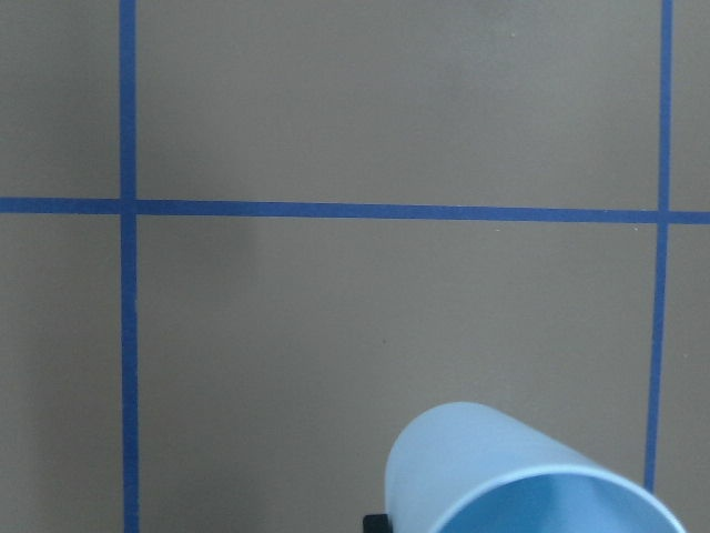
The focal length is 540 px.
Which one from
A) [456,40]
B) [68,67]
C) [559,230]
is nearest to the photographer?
[68,67]

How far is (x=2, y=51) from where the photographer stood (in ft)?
1.11

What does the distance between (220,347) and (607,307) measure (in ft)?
0.97

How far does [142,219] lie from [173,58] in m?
0.11

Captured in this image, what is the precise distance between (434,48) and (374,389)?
0.824 feet

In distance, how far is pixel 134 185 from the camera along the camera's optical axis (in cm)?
35.8

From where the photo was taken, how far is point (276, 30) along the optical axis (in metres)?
0.37

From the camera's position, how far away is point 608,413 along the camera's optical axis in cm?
43.6

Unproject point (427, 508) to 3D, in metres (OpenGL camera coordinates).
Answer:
(0.007, -0.066, -0.148)

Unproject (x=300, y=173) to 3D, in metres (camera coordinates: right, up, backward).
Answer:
(-0.071, 0.065, -0.378)

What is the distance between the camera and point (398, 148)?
0.39 m

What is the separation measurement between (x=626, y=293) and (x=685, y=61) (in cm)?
19.1

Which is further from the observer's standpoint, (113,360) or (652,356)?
(652,356)

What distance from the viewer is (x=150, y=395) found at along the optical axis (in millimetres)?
368

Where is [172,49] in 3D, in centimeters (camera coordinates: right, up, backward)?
(-15.2, 14.4, -35.7)

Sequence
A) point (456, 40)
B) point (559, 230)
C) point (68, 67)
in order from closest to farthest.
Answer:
point (68, 67) < point (456, 40) < point (559, 230)

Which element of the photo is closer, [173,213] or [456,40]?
[173,213]

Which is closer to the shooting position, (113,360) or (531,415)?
(113,360)

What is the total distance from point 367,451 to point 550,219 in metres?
0.22

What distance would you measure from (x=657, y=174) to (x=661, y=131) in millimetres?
34

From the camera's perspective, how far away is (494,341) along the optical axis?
414 millimetres

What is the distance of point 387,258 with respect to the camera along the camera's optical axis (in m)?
0.39

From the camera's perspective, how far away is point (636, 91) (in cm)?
42.2
